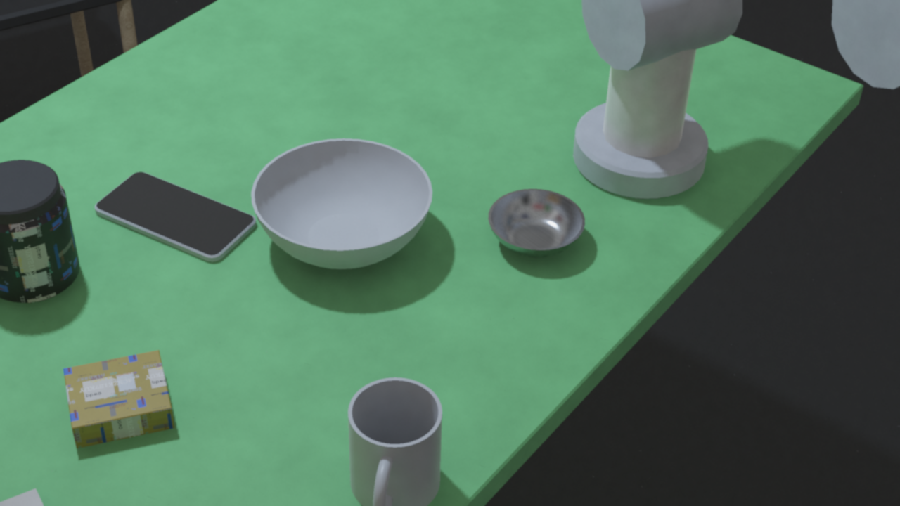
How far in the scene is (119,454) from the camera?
1151 mm

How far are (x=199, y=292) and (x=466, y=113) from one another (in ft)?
1.318

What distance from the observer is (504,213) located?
54.47 inches

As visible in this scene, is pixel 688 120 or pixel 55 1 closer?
pixel 688 120

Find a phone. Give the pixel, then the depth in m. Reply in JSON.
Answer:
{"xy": [176, 216], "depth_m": 1.378}

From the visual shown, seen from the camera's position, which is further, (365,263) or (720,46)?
(720,46)

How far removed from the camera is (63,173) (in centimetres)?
143.9

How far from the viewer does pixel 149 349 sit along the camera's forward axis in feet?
4.086

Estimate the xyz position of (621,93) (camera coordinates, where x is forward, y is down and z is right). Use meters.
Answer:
(1.396, -0.163, 0.175)

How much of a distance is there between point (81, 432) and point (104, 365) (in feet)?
0.238

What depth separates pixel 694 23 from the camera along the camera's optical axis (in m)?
1.318

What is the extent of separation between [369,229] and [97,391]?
13.17 inches

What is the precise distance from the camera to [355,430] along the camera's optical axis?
1.066 meters

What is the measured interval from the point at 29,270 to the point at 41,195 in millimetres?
74

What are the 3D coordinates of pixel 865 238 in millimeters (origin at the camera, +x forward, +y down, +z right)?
(2762, -29, 841)

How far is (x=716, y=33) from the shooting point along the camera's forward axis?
53.02 inches

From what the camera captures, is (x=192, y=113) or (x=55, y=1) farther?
(x=55, y=1)

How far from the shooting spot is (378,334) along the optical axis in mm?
1268
